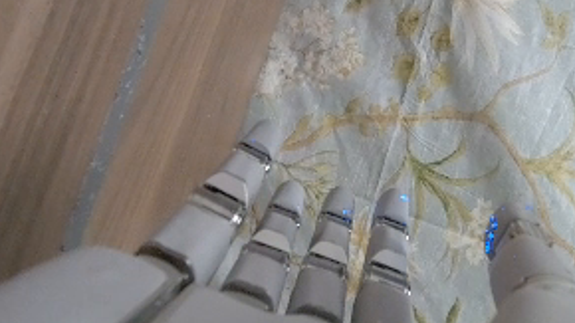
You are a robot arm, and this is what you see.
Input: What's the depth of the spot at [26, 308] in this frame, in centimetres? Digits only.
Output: 6.6
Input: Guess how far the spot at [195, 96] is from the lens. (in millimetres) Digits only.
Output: 361
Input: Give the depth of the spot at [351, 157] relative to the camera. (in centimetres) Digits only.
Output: 51.8
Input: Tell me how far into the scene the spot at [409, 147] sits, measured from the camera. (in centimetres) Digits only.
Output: 51.1
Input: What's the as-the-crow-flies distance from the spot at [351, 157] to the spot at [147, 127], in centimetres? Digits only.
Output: 27.3
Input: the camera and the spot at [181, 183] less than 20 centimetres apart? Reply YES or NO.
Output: NO
